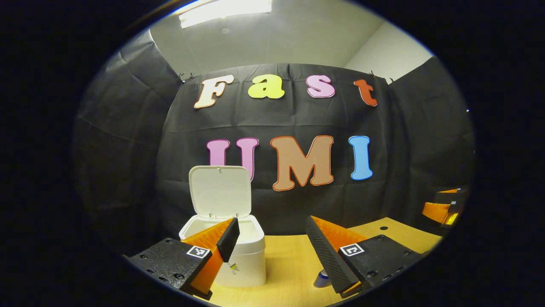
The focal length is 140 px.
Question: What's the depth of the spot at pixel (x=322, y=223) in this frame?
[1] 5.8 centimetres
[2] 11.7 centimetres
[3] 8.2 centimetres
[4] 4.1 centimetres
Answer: 2

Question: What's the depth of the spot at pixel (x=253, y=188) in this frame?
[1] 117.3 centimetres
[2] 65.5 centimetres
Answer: 2

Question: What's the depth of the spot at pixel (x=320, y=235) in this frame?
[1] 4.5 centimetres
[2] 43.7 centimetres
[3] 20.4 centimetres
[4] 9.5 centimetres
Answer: 4

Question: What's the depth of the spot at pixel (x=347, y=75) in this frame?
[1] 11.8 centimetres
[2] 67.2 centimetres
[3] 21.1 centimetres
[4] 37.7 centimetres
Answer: 2

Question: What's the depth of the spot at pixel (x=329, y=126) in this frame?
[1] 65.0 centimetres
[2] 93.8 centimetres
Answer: 1

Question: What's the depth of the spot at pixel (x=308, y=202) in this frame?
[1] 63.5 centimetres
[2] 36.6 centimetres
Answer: 1

